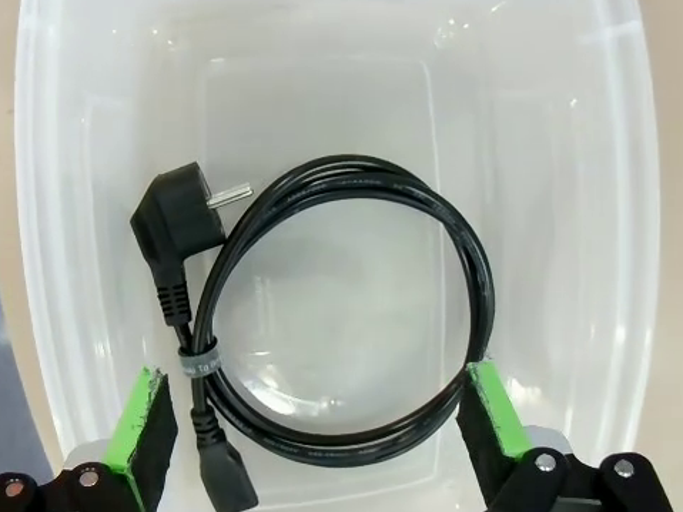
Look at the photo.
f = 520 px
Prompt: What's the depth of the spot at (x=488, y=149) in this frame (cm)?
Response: roughly 25.9 cm

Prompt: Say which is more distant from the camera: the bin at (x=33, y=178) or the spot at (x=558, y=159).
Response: the spot at (x=558, y=159)

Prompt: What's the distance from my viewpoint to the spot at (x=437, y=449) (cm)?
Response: roughly 29.1 cm

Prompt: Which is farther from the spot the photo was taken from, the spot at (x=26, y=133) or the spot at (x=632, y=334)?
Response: the spot at (x=632, y=334)

